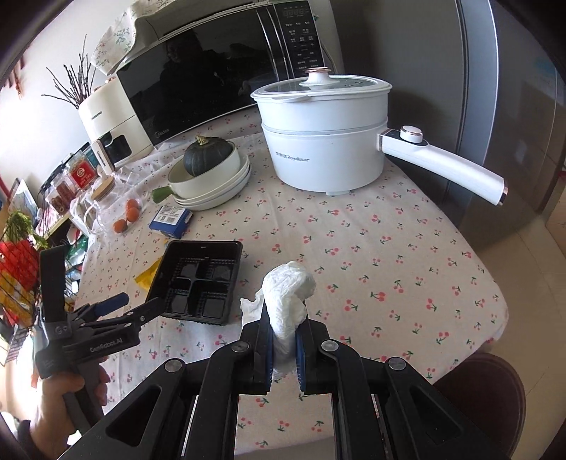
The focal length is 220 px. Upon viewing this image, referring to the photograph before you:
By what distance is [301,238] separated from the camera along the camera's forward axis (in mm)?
304

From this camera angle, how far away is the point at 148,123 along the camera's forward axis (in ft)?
1.22

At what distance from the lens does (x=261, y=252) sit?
0.990 ft

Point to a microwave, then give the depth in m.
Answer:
[213, 82], 0.352 m

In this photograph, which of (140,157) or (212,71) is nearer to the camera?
(212,71)

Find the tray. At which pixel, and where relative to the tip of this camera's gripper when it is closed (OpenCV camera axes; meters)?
(197,283), offset (-0.107, 0.007, 0.120)

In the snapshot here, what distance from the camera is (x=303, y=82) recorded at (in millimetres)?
287

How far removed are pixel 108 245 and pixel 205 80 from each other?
1.507ft

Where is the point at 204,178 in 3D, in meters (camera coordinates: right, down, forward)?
(-0.135, -0.117, 0.339)

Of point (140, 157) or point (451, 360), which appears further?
point (140, 157)

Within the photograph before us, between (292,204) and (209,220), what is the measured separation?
0.15 metres

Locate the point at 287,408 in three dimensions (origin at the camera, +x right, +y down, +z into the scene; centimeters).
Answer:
(0.3, 15.3, 16.7)

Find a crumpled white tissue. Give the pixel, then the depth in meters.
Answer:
[288,297], 0.097 meters

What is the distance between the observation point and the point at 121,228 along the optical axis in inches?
16.89

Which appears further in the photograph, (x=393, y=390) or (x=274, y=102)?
(x=274, y=102)

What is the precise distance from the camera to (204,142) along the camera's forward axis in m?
0.36

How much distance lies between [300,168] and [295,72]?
256 mm

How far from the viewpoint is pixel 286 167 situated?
1.113 ft

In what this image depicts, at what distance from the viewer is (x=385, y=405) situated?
2.19 inches

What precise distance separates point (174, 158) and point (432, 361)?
0.65 metres
